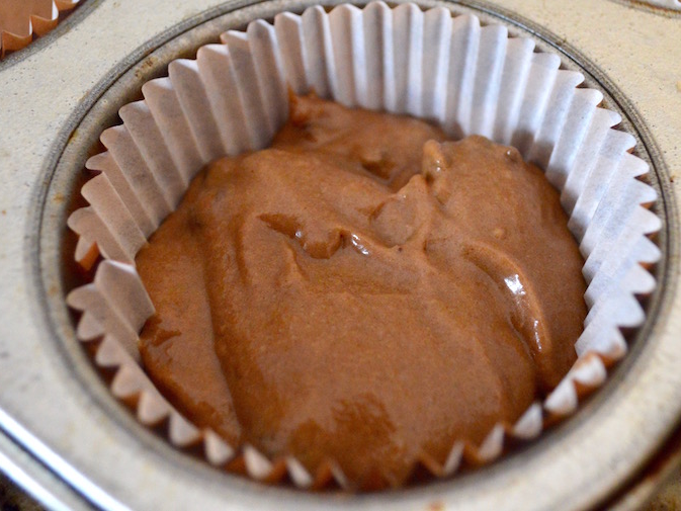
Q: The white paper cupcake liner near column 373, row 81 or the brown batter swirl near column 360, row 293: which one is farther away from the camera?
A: white paper cupcake liner
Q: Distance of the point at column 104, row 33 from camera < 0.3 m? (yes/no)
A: Yes
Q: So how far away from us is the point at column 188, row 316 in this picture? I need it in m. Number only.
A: 0.137
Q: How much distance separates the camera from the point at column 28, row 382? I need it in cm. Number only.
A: 12.1
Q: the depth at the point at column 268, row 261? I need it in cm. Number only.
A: 13.8
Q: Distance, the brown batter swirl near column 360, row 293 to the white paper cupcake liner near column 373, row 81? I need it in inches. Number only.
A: 1.4
